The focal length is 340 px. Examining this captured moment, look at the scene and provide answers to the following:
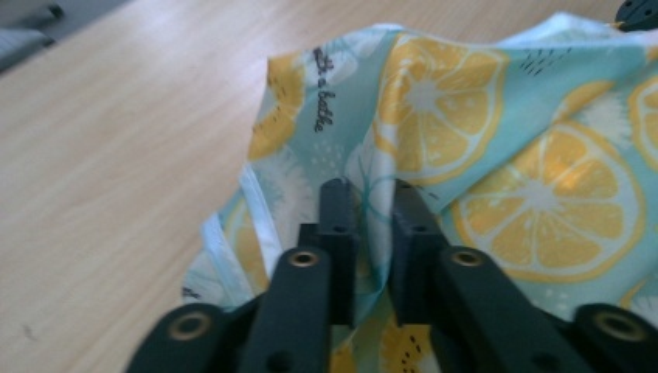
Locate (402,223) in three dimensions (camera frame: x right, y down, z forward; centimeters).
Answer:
(1.8, 0.9, 8.2)

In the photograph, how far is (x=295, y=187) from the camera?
13.1 centimetres

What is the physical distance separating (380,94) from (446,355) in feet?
0.23

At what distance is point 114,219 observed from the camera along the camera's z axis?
238 millimetres

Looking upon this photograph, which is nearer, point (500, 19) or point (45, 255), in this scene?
point (45, 255)

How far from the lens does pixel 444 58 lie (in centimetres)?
10.4

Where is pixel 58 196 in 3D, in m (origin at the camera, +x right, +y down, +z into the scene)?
(-0.207, 0.008, 0.256)

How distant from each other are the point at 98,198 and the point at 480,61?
268 mm

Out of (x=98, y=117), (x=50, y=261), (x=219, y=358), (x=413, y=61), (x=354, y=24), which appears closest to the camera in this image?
(x=219, y=358)

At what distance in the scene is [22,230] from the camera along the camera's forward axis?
242mm

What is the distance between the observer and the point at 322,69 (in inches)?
4.36

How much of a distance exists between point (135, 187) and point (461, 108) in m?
0.24

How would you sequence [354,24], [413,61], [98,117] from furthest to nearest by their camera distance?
[354,24] → [98,117] → [413,61]

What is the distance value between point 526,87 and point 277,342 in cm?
11.4

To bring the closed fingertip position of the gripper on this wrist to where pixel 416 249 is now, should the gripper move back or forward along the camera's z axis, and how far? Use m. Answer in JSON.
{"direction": "back", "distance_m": 0.035}

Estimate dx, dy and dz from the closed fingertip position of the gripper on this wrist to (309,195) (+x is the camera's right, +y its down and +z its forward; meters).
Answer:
(-0.018, -0.003, 0.017)

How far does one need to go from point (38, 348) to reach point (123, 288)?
5.3 cm

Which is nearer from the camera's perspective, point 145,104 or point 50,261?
point 50,261

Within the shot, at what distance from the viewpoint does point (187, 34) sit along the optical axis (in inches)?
14.20

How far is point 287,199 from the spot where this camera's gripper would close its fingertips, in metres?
0.03

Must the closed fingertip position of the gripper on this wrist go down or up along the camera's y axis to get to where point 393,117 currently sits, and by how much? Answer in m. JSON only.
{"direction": "up", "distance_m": 0.026}

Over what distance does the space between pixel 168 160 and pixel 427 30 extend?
0.858 ft

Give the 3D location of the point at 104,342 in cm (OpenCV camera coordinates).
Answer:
(-12.8, 9.0, 19.1)

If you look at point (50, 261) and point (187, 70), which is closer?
point (50, 261)

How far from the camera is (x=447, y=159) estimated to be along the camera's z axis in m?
0.12

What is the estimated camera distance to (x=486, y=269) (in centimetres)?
6.6

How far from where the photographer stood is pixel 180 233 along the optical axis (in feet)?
0.74
